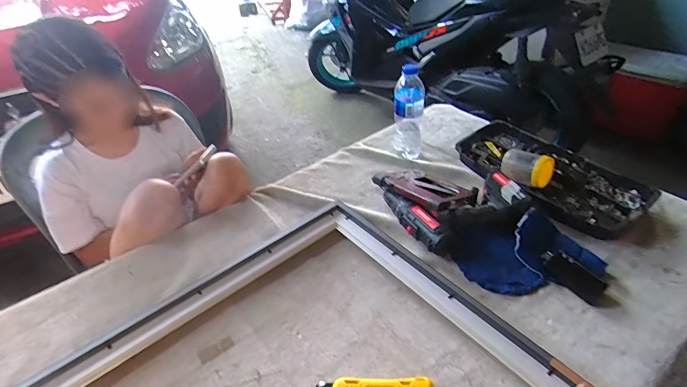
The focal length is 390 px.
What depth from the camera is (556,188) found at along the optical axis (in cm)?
74.2

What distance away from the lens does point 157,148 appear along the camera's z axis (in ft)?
3.183

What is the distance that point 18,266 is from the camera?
4.998 ft

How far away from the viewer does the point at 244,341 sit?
56.5 centimetres

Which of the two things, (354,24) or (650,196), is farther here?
(354,24)

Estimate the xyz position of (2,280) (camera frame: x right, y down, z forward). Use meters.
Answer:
(-1.357, 0.345, 1.544)

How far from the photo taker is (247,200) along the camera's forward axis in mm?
807

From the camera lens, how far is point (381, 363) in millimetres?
533

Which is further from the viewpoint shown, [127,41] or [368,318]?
[127,41]

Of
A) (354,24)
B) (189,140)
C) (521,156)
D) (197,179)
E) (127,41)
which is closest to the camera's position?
(521,156)

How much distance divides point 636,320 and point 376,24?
6.731 feet

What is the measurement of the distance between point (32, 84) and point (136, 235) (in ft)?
1.151

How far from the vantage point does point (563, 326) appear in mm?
562

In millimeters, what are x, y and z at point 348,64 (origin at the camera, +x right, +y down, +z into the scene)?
(35, -900, 2717)

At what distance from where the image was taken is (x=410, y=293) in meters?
0.617

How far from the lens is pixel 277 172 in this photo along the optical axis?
2.170 meters

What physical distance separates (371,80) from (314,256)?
75.39 inches

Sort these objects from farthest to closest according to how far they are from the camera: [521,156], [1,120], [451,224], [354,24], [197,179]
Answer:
1. [354,24]
2. [1,120]
3. [197,179]
4. [521,156]
5. [451,224]

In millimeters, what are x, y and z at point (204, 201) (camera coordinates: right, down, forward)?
(-292, 16, 810)

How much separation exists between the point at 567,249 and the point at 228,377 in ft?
1.820

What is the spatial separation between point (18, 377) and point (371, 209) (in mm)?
603

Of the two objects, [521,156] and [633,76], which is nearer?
[521,156]

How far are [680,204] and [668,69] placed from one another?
1.609 meters
